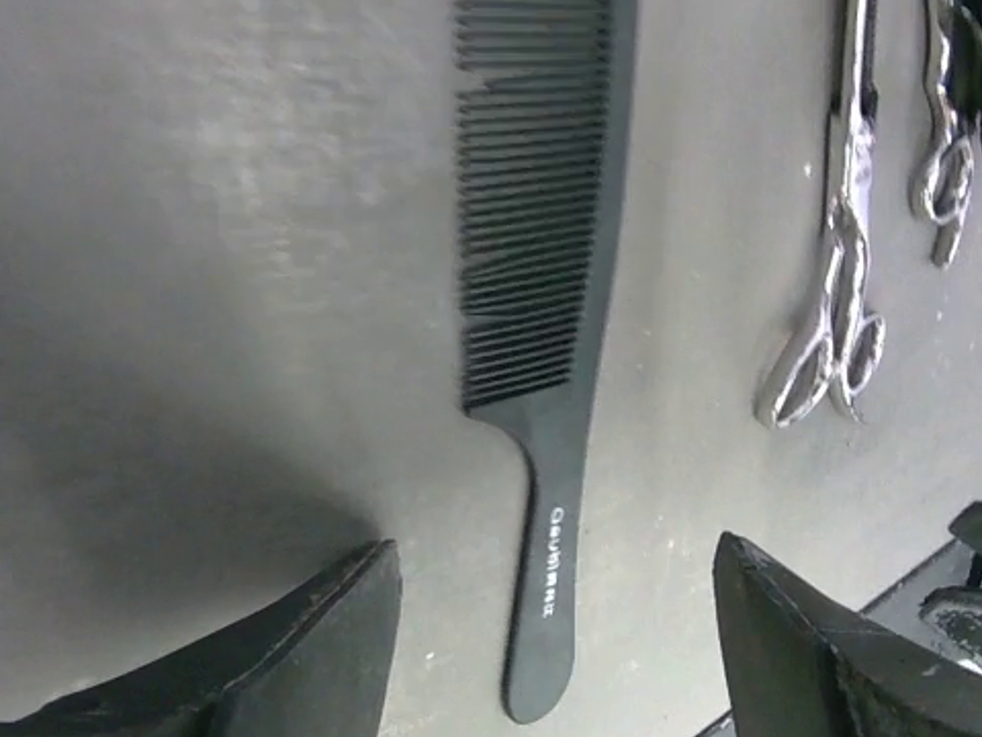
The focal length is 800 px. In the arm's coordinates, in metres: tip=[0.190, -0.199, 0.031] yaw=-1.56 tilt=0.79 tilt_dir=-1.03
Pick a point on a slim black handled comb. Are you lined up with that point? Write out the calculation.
Slim black handled comb: at (543, 29)
Going straight down, the gripper lands at: (481, 510)
Error right in the picture ≈ 0.014 m
Error up in the picture ≈ 0.087 m
Picture right, in the arm's axes = (cos(yaw), sin(yaw)) = (cos(-1.56), sin(-1.56)) = (0.011, -1.000)
Picture up, in the arm's axes = (-sin(yaw), cos(yaw)) = (1.000, 0.011)
Move = error right × picture right + error up × picture up = 0.014 × (0.011, -1.000) + 0.087 × (1.000, 0.011) = (0.087, -0.013) m
New position = tip + move = (0.190, -0.199) + (0.087, -0.013) = (0.277, -0.212) m
Length of the move = √(0.087² + (-0.013)²) = 0.088 m
Lined up (within 0.02 m)? 0.088 ≥ 0.02, so no
